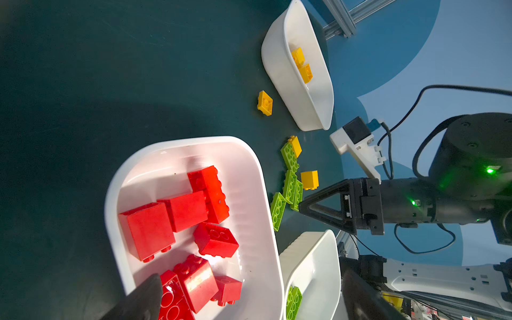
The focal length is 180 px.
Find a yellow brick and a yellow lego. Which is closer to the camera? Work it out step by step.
Yellow brick: at (265, 100), depth: about 33.4 cm
Yellow lego: at (294, 140), depth: about 40.5 cm
Comparison: 33.4 < 40.5
Closer: yellow brick
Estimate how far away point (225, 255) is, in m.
0.220
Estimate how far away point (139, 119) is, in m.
0.185
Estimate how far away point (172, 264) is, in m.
0.197
